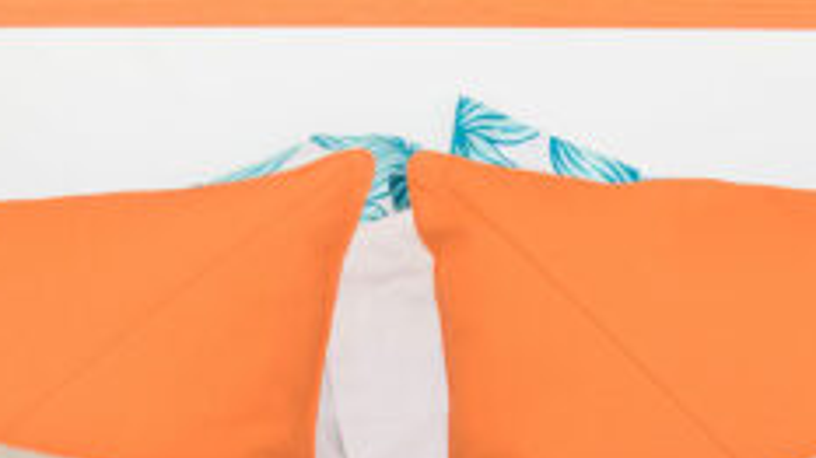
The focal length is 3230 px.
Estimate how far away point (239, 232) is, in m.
2.039
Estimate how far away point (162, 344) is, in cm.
200.4
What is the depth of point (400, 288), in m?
2.209
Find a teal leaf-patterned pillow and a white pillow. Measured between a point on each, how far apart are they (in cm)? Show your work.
Teal leaf-patterned pillow: pixel (327, 145), depth ≈ 230.9 cm
White pillow: pixel (386, 368), depth ≈ 218.4 cm
Difference across the image ≈ 17.6 cm
Depth difference = 230.9 - 218.4 = 12.5 cm
Straight-line distance = √(difference across the image² + depth difference²) = √(17.6² + 12.5²) = 21.6 cm
